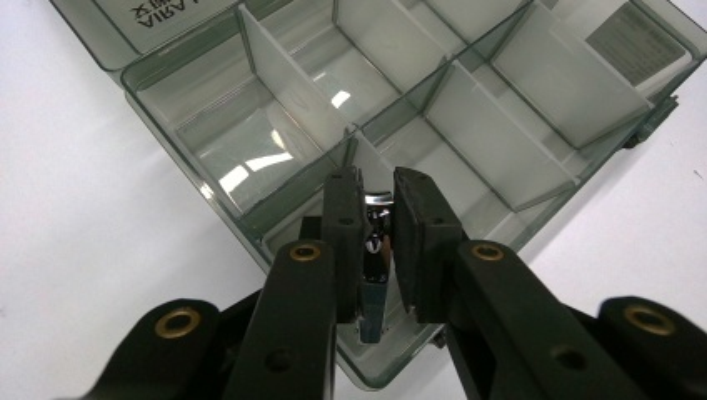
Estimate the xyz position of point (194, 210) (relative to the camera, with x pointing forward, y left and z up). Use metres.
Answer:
(0.147, 0.064, -0.005)

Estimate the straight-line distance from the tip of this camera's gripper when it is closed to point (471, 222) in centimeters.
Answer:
6.2

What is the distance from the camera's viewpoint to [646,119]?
0.447ft

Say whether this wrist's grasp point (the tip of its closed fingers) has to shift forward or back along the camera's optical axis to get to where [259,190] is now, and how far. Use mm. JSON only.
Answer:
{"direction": "forward", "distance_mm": 39}

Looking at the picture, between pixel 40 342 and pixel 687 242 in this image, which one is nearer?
pixel 40 342

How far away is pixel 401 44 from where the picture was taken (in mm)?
149

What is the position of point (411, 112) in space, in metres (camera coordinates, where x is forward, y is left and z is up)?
(0.151, -0.025, 0.036)

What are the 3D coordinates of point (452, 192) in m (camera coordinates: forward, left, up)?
(0.161, -0.045, 0.003)

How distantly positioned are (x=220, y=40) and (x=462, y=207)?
12.1 cm

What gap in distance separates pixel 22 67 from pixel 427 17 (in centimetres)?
18.8

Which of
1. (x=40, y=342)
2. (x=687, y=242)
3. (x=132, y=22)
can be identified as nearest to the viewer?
(x=40, y=342)

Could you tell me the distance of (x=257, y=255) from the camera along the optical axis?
0.106 meters

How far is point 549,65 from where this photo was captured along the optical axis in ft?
0.511

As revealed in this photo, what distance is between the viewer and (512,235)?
15.6cm

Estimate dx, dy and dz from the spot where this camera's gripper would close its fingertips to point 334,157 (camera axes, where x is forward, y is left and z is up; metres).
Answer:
(0.012, 0.017, 0.021)

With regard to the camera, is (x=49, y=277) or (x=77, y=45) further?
(x=77, y=45)

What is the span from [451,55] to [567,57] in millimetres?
55

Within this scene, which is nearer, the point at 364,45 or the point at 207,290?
the point at 207,290

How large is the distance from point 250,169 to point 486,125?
9.7 centimetres

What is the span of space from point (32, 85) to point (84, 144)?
36mm

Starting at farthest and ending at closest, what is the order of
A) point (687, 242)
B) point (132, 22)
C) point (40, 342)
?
point (687, 242)
point (132, 22)
point (40, 342)

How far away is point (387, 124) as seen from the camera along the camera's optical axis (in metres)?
0.141

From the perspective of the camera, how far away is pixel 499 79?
0.180m

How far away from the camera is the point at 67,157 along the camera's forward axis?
0.482 ft

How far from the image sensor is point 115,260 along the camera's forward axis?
0.453 ft

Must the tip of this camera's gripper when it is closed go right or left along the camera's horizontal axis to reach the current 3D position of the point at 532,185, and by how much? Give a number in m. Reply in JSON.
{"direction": "right", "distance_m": 0.060}

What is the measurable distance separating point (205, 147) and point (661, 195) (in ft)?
0.700
